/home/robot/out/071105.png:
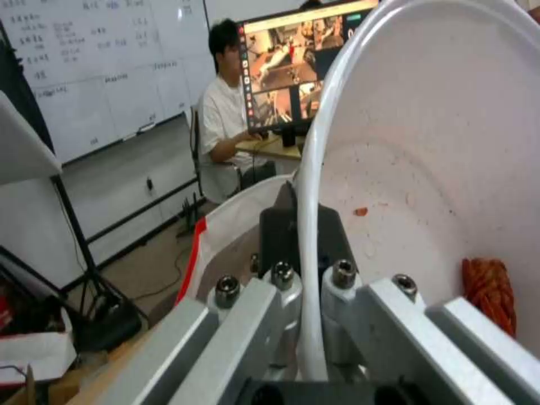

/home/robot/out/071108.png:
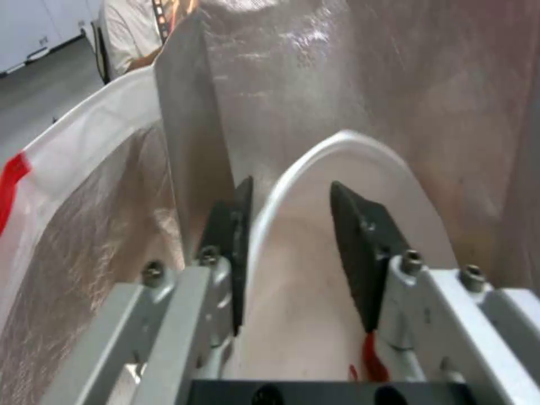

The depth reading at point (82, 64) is 2.54 m.
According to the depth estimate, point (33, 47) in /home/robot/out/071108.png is 2.08 m from the camera.
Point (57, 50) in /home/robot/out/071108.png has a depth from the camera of 2.22 m.
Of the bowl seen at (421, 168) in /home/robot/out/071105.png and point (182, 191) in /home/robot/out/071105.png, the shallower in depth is the bowl seen at (421, 168) in /home/robot/out/071105.png.
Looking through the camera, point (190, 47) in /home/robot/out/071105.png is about 2.85 m away.
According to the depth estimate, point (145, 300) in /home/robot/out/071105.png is 2.20 m from the camera.
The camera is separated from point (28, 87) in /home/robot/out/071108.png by 2.24 m.
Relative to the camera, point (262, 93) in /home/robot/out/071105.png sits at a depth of 1.24 m.
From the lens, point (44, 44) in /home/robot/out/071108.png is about 2.14 m away.
